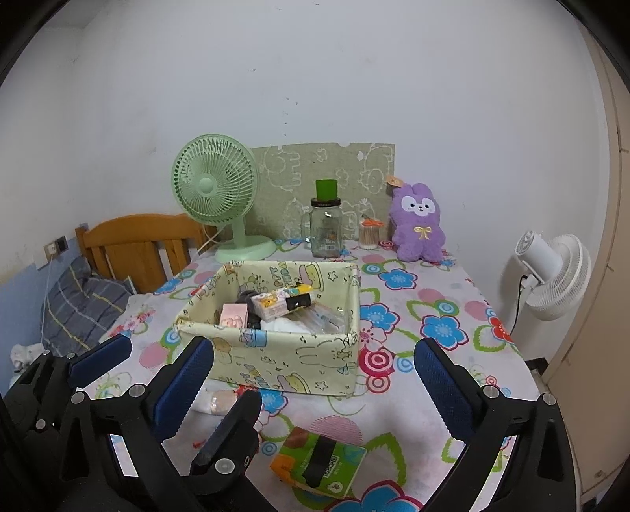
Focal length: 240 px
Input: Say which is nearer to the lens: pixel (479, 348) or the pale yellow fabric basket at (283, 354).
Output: Closer: the pale yellow fabric basket at (283, 354)
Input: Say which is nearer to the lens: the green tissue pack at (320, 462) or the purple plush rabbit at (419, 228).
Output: Closer: the green tissue pack
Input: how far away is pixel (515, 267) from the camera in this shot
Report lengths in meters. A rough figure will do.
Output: About 0.66 m.
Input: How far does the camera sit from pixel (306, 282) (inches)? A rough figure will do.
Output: Roughly 14 in.
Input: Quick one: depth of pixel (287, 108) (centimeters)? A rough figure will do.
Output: Estimated at 57 cm.
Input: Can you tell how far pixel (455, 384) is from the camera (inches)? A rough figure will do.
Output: Roughly 3 in.
